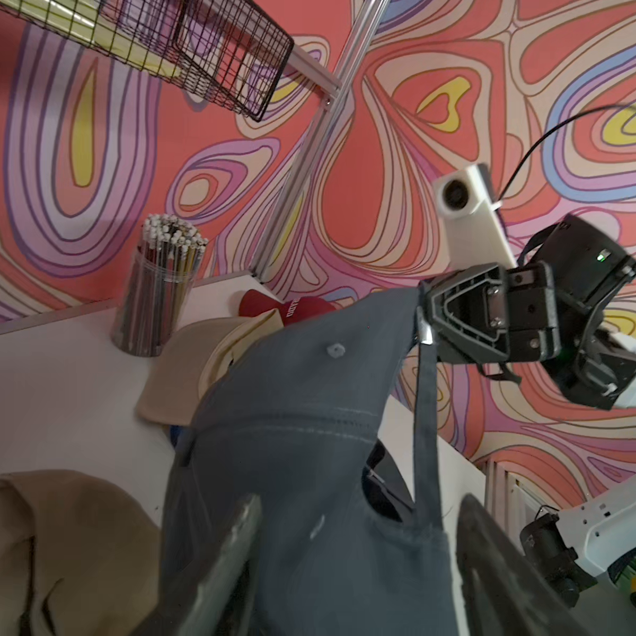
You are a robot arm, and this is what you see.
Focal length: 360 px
Q: Can you tell me the distance from the gripper's fingers to the strap @ x=428, y=359? Reply in plain English.
A: 12.7 centimeters away.
